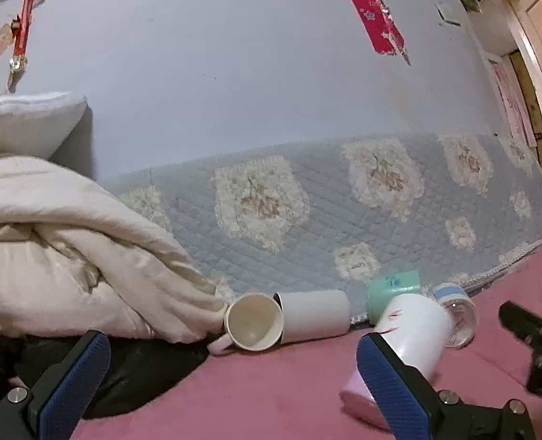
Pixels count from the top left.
1. Tell me the distance between the surface at x=351, y=97 and the surface at x=36, y=273. Tell me briefly.
Around 77.6 cm, point to point.
2. Can you measure the surface at x=380, y=59 to the surface at x=418, y=316? Tell me briefly.
Around 77.4 cm, point to point.
3. So how far away from us is the surface at x=162, y=41 in this picture? Tell me briefly.
About 67.1 cm from the camera.
